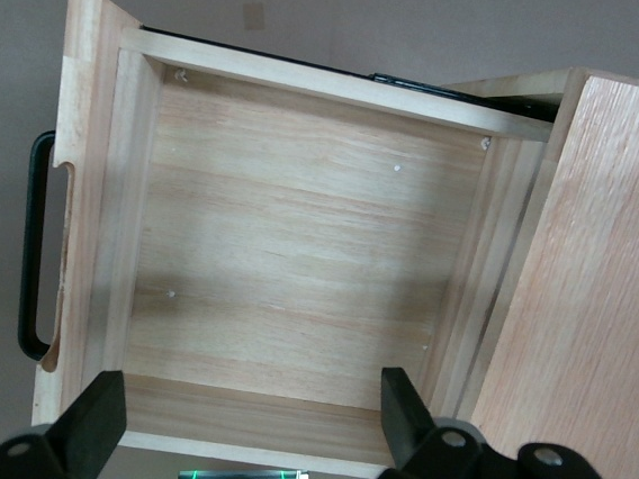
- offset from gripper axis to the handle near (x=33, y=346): 16.6cm to the left; 6.5cm down
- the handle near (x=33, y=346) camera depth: 31.0cm
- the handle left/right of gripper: left
